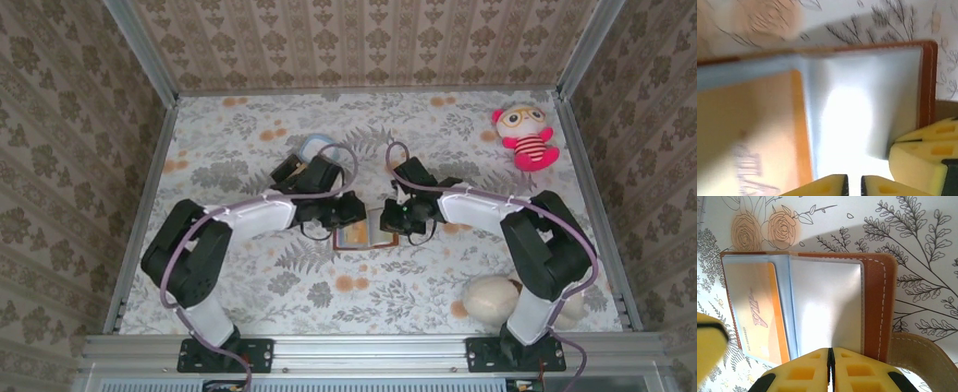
Question: Side offset from my fingertips to the orange card at (724, 134)? Measure in cm. Leave out the unit. Count right as positive.
Answer: -5

Question: how far away is the orange card at (724, 134) from the camera in this shot
Measure in cm. Leave out the unit.
Answer: 10

Question: Estimate the vertical offset, in the end effector's frame, from the end-effector axis to the orange card at (724, 134). Measure in cm. Leave out the unit. Positive means up.
Answer: +1

